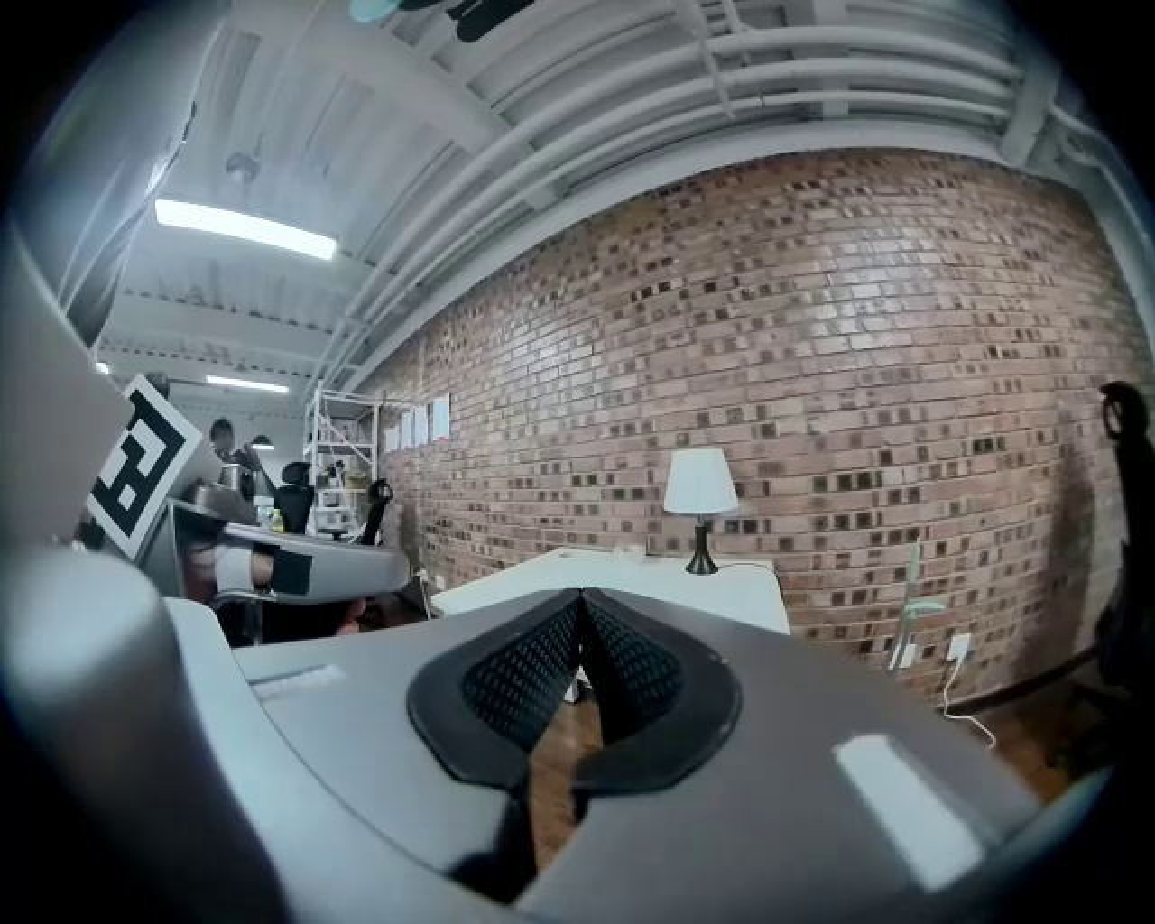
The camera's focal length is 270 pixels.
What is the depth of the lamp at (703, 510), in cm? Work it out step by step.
Physical span ≈ 17.0 cm
Opposite edges: (666, 510), (731, 510)
Apparent span = 731 − 666 = 65 px
Distance = focal length × physical span ÷ apparent span = 270 × 17.0 ÷ 65 = 70.6 cm
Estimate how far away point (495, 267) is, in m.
1.496
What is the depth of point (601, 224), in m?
1.097
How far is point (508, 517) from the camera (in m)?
1.302
